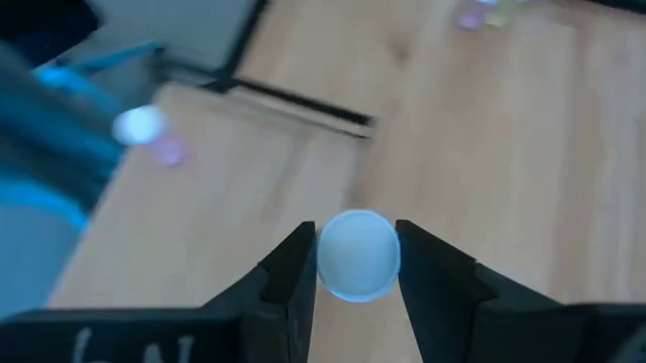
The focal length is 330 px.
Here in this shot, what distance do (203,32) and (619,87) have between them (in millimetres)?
1491

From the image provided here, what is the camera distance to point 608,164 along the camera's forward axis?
44.4cm

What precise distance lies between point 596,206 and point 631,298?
0.117 metres

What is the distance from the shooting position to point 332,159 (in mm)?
287

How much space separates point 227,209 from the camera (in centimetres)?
27.2

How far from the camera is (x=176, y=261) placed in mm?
258

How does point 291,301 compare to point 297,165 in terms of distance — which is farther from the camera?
point 297,165

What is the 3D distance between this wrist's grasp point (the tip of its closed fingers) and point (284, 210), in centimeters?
16.9

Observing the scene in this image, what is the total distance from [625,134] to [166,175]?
0.600m

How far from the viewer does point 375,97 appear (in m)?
0.471

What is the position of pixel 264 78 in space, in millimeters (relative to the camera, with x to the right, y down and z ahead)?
(-84, -148, 478)

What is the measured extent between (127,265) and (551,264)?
47.1cm

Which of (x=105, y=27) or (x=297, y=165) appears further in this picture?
(x=105, y=27)

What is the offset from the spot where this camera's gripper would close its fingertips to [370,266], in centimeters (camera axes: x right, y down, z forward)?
(0.3, 0.7, -1.8)

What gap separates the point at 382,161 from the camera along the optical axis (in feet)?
1.447

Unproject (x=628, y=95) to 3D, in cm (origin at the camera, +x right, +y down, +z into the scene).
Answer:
(45.7, -12.3, 47.6)

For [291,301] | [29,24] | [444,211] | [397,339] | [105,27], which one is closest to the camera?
[291,301]

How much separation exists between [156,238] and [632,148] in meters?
0.611

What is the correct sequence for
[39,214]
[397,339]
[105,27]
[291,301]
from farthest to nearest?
[105,27] → [39,214] → [397,339] → [291,301]

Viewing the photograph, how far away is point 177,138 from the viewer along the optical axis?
289mm

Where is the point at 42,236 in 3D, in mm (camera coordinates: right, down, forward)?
(-1016, 214, 1161)

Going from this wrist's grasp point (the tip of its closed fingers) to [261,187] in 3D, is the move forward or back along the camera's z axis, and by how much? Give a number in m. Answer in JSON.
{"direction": "forward", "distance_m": 0.169}

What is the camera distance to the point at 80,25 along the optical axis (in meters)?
0.899

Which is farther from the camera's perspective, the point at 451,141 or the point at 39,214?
the point at 39,214

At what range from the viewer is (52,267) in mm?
1129

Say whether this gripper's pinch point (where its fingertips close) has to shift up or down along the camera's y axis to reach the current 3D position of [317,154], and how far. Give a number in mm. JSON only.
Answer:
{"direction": "up", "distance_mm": 39}

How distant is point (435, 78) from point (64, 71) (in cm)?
133.7
